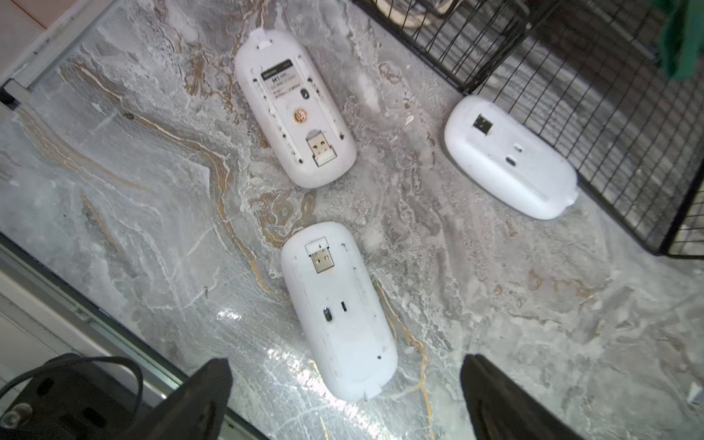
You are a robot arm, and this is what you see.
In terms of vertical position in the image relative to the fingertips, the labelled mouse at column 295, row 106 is further up.
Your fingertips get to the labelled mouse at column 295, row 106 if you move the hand 0.03m to the left, 0.08m up and 0.12m forward.
